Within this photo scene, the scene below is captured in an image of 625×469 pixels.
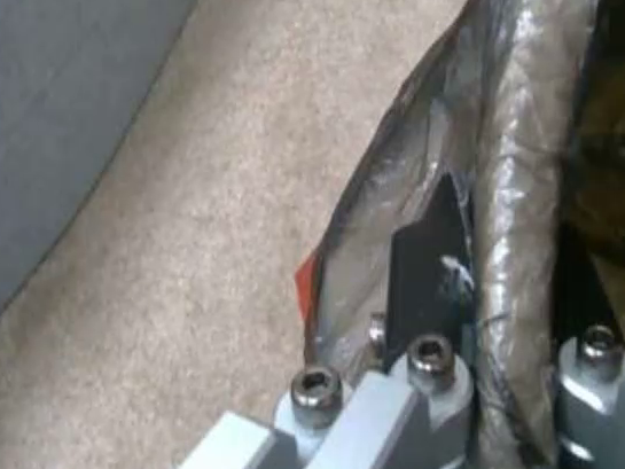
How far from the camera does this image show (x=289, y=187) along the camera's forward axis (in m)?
0.532

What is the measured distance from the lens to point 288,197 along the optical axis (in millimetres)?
527

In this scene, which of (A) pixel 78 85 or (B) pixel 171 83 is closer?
(A) pixel 78 85

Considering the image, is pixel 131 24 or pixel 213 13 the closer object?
pixel 131 24

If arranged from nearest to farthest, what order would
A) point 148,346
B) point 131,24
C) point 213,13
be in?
point 148,346 → point 131,24 → point 213,13

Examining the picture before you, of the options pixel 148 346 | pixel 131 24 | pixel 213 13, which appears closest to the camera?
pixel 148 346

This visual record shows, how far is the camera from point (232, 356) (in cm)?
47.5

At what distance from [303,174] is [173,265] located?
0.130 metres

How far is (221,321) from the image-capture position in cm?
48.9

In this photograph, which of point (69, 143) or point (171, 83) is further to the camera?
point (171, 83)

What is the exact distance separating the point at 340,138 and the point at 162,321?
0.663 ft

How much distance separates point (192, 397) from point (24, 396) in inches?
5.40

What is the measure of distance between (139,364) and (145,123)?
0.196m

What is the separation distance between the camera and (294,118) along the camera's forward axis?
0.565 meters

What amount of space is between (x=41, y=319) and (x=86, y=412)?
84 millimetres

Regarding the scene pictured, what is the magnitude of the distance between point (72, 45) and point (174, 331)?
195mm

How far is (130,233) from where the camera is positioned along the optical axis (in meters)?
0.541

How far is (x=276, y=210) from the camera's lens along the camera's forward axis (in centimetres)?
52.5

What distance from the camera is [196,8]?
64.9 cm

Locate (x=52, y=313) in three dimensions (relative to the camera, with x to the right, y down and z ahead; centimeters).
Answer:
(-21.9, 5.1, 52.1)

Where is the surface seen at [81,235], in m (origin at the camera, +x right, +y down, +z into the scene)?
(-0.205, 0.001, 0.548)

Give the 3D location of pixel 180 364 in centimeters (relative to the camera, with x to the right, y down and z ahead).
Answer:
(-10.4, 7.9, 48.1)

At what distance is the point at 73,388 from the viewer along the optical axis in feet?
1.599
